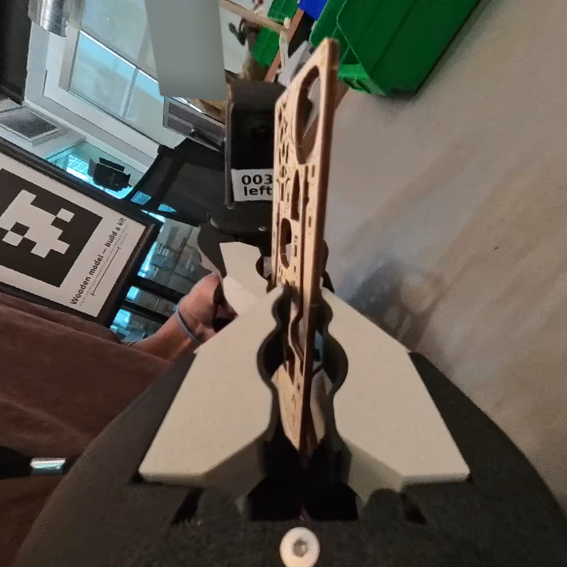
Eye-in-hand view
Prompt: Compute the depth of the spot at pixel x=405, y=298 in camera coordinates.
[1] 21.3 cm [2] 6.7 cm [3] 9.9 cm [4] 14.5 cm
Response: 1

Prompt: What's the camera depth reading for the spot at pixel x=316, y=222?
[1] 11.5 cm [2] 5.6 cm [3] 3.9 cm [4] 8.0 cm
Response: 1

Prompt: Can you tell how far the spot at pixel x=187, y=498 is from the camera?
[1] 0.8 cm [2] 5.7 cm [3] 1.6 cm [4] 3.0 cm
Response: 2

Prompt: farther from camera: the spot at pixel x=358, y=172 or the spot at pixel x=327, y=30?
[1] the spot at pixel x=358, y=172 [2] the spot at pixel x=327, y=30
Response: 2

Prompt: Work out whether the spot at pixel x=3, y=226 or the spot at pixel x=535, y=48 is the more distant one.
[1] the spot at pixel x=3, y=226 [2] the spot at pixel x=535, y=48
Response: 1

